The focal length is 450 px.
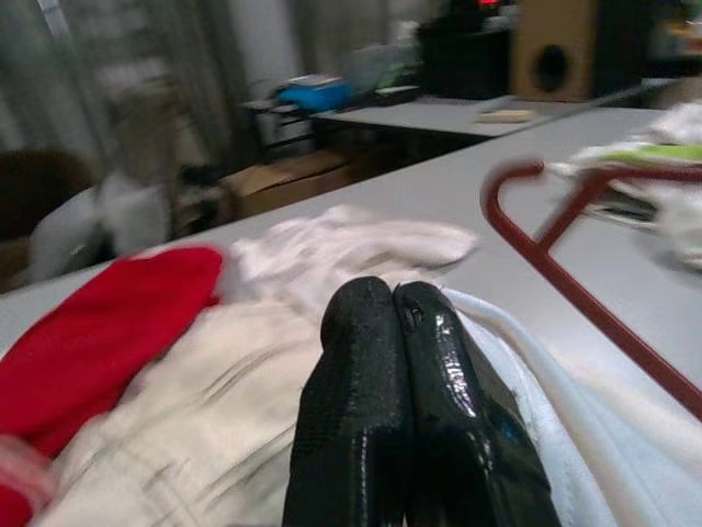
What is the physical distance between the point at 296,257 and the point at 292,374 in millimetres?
286

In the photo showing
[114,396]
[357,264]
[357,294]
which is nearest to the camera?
[357,294]

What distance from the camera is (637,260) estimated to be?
433mm

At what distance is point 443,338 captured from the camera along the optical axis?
2.75 inches

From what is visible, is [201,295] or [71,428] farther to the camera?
[201,295]

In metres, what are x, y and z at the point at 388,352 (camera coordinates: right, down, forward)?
(0.005, 0.014, 0.068)

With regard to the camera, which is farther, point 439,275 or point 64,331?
point 439,275

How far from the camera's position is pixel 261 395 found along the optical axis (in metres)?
0.21

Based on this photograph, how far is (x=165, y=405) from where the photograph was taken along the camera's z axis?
0.23m

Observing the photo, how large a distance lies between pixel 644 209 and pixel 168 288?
20.47 inches

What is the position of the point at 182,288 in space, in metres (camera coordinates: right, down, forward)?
(-0.163, 0.024, 0.424)

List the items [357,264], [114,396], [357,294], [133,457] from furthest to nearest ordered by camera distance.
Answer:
[357,264], [114,396], [133,457], [357,294]

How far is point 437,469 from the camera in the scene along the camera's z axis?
6.0cm

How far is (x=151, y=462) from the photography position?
0.18m

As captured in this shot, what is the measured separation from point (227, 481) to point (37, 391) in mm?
135

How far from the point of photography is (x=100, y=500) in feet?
0.55

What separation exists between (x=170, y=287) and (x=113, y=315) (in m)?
0.07

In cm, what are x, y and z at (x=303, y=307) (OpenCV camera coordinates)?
(-4.4, 3.8, 38.5)

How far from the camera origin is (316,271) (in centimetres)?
41.4

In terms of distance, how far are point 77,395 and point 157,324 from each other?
0.379 feet

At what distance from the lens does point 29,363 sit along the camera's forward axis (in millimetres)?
268

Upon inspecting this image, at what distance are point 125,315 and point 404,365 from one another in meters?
0.35

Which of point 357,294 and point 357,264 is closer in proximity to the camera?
point 357,294
